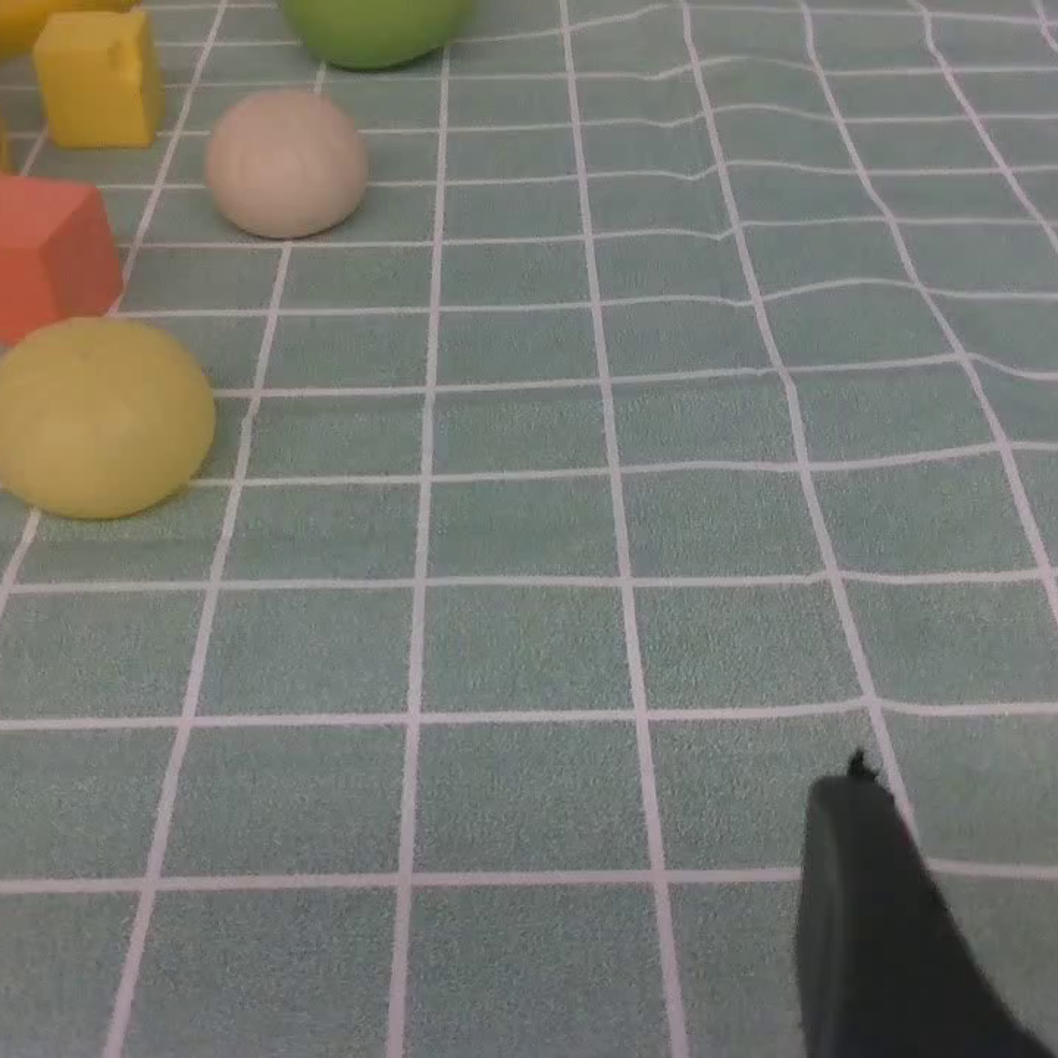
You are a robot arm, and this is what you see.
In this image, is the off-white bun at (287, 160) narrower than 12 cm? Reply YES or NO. YES
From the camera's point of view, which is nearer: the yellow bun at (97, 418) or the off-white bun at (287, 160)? yellow bun
